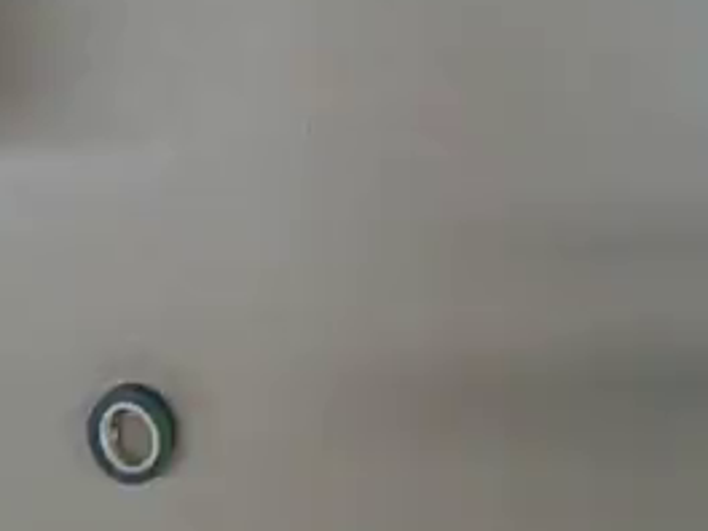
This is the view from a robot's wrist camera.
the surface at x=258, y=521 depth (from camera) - 61cm
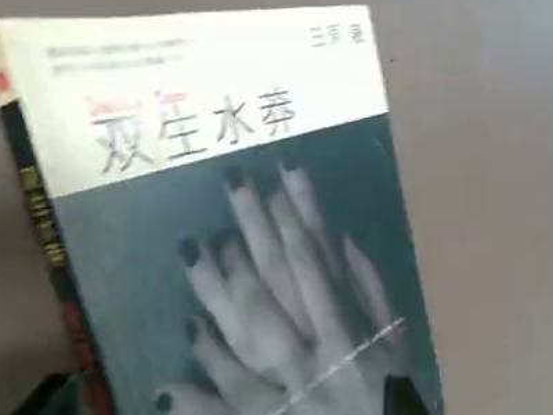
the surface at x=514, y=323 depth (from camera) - 33cm
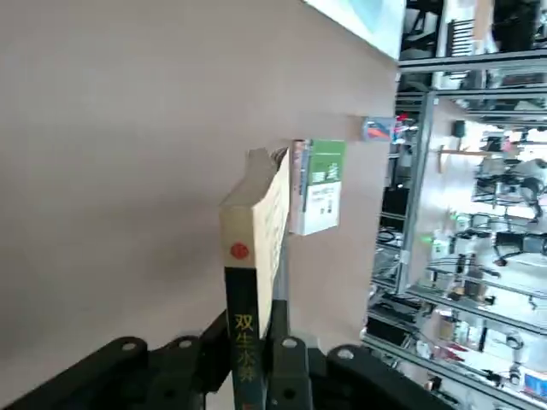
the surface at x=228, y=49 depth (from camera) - 58cm
